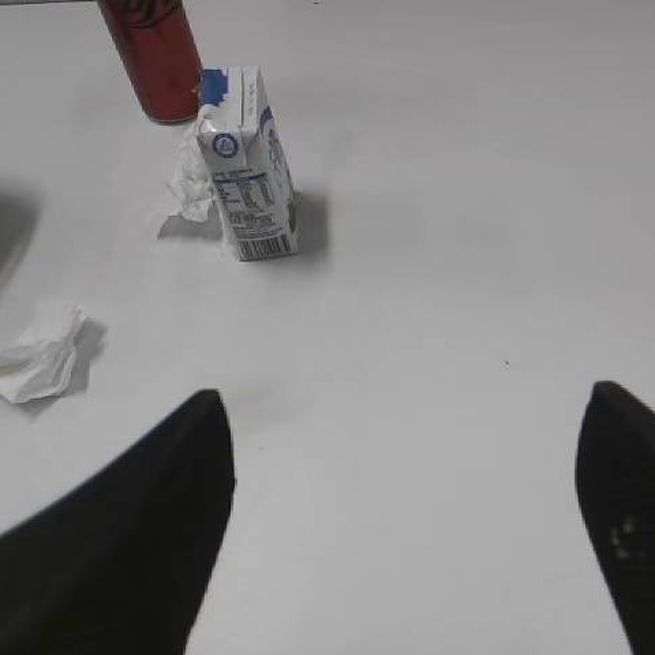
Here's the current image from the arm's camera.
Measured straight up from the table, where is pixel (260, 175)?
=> 6.9 centimetres
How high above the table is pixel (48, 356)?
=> 2.3 centimetres
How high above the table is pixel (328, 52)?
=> 0.0 centimetres
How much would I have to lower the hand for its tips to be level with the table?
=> 21.5 centimetres
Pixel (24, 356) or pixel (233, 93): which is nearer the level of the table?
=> Pixel (24, 356)
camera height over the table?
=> 32.7 centimetres
